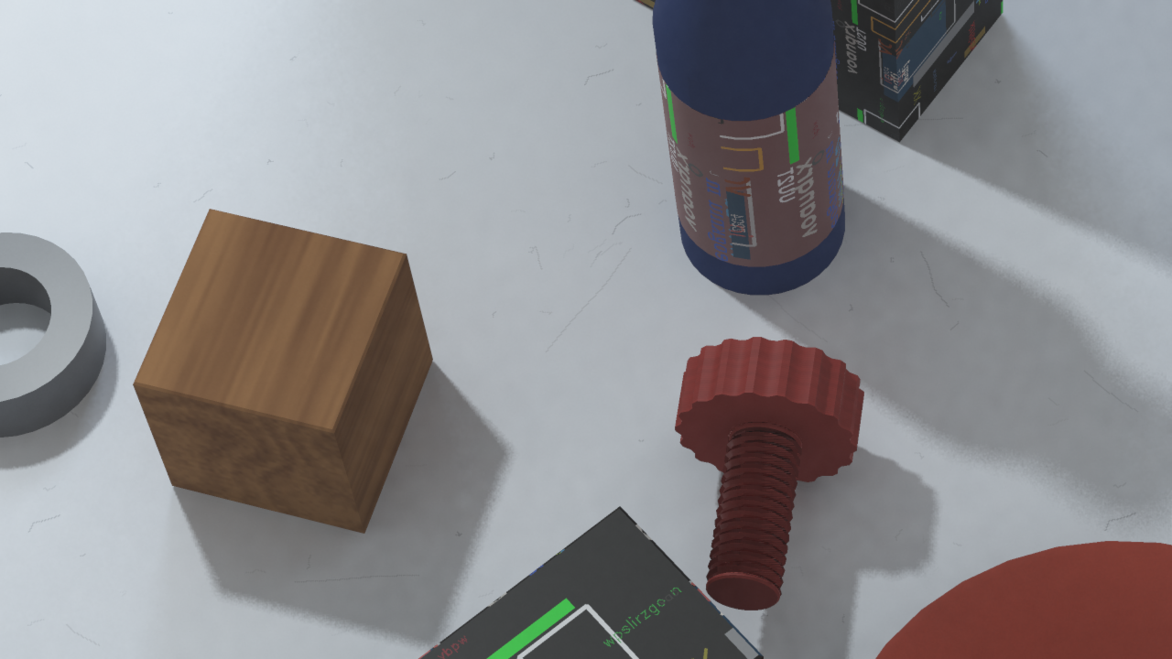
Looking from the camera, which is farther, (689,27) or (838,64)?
(838,64)

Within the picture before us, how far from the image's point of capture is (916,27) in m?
1.031

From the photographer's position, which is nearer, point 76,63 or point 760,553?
point 760,553

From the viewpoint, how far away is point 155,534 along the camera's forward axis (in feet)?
3.355

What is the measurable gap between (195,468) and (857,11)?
8.52 inches

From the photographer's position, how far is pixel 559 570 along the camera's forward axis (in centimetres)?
92.4

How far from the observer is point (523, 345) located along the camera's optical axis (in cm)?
104.2

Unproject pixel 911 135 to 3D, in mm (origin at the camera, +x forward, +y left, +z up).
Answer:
(1066, -92, 55)

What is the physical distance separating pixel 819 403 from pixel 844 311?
6.7 cm

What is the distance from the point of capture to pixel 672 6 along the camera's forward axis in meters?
0.956

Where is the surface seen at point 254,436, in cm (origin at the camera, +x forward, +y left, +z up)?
(98.6, 8.6, -2.8)

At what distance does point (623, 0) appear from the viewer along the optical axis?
43.29 inches

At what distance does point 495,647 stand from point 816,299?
0.573 ft

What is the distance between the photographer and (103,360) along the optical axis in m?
1.052

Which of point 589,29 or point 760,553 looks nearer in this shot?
point 760,553

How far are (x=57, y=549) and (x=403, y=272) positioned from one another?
0.123 m

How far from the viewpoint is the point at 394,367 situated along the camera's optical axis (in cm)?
100.8
